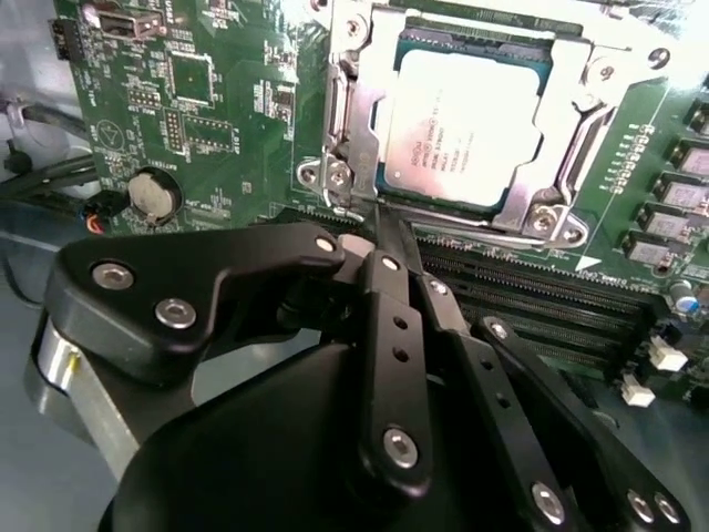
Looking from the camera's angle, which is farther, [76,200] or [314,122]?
[76,200]

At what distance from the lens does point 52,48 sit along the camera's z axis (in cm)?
17.7

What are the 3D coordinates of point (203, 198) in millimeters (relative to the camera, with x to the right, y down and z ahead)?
(-62, -26, 181)

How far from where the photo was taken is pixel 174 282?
0.259ft

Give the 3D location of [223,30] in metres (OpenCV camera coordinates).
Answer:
(-0.042, -0.075, 0.141)

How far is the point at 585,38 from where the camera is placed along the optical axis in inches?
4.51

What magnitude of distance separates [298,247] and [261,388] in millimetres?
43

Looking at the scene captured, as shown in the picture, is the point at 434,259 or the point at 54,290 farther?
the point at 434,259

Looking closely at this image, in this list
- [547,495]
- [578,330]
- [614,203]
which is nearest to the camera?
[547,495]

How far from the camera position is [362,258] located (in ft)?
0.417

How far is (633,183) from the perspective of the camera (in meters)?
0.134

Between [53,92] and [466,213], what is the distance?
0.184 meters

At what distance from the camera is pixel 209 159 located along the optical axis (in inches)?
6.68

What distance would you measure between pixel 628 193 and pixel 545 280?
4.0 cm

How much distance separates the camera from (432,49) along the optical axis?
12.2 centimetres

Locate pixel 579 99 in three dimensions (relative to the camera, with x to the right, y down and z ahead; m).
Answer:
(0.064, -0.046, 0.123)

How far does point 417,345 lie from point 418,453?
0.028 meters

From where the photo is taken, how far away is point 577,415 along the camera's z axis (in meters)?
0.099

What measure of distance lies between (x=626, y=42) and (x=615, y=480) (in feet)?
0.348

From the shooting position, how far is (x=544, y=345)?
0.174 metres

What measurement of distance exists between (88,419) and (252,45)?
4.69 inches

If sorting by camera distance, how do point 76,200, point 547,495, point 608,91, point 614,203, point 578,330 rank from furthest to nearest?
point 76,200
point 578,330
point 614,203
point 608,91
point 547,495

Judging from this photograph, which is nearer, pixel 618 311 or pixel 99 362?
pixel 99 362
